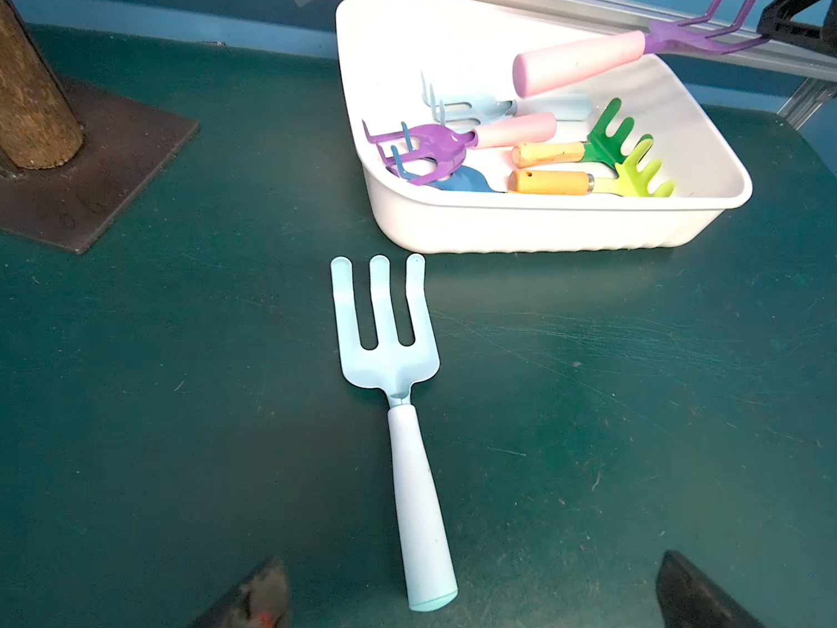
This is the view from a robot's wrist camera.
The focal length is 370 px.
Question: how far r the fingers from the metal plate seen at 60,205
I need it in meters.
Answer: It measures 0.336 meters.

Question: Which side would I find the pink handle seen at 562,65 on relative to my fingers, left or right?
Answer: It's right for the pink handle seen at 562,65.

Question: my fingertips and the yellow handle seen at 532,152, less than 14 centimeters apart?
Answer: Nope

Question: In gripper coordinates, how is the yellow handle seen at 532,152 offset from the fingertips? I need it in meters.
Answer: Go 0.056 meters to the right, 0.077 meters up and 0.328 meters forward.

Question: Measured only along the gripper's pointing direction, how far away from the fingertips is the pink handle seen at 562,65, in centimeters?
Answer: The pink handle seen at 562,65: 31.9 centimeters.

